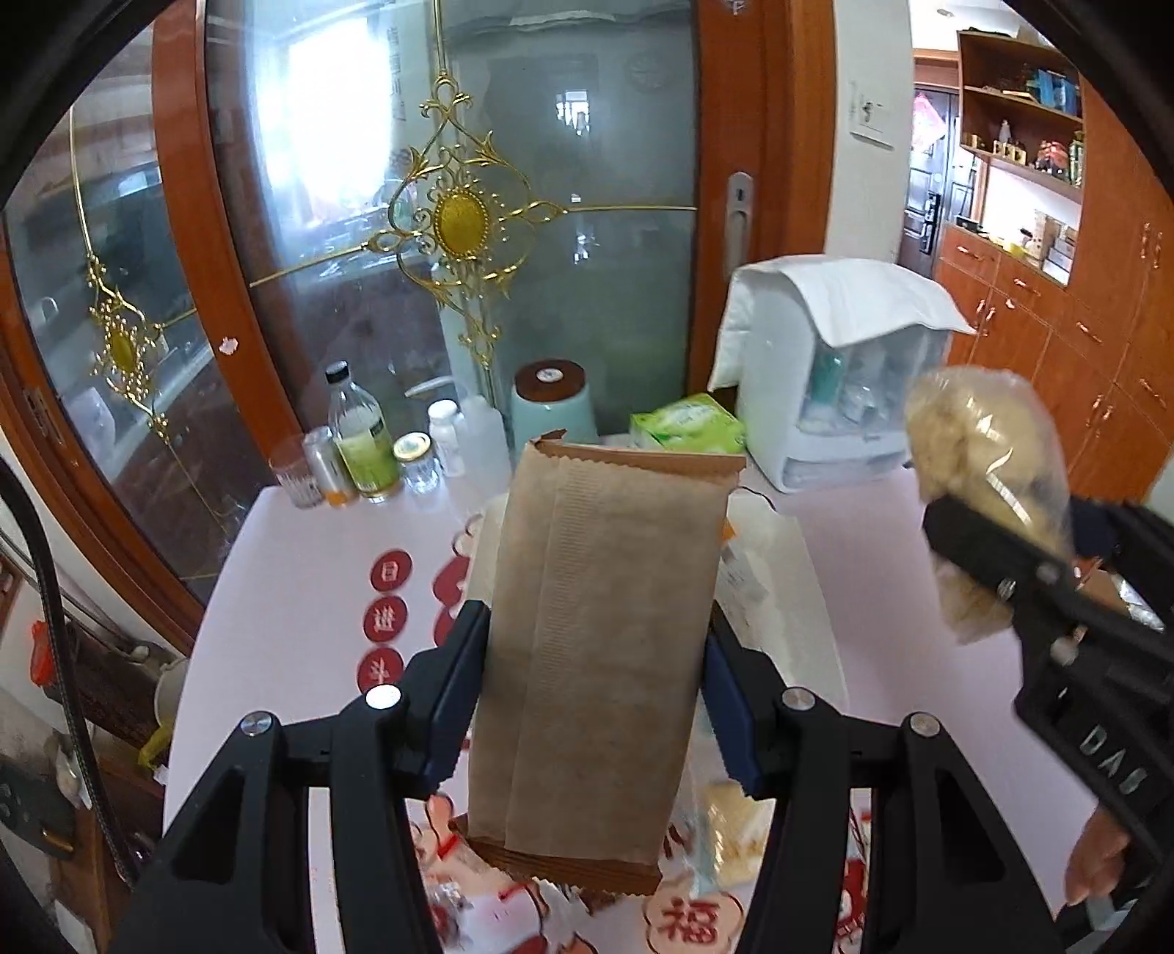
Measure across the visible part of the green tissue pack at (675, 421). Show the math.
Physical size ~ 15.2 cm
Opposite edges: (630, 420), (743, 425)
Apparent size = sqrt((743 - 630)**2 + (425 - 420)**2) = 113 px
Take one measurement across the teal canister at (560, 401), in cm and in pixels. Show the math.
Physical size ~ 9.4 cm
Opposite edges: (511, 407), (589, 399)
Apparent size = sqrt((589 - 511)**2 + (407 - 399)**2) = 78 px
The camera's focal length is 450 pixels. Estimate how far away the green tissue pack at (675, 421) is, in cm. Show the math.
Distance = focal length * physical size / apparent size = 450 * 15.2 / 113 = 60.5 cm
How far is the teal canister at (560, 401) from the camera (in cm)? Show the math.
Distance = focal length * physical size / apparent size = 450 * 9.4 / 78 = 54.2 cm
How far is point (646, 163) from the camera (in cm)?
43.4
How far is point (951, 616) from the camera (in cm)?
9.6
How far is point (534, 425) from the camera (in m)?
0.535
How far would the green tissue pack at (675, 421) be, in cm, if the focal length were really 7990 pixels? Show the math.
Distance = focal length * physical size / apparent size = 7990 * 15.2 / 113 = 1074.8 cm
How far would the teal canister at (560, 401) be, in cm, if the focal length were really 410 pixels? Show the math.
Distance = focal length * physical size / apparent size = 410 * 9.4 / 78 = 49.4 cm
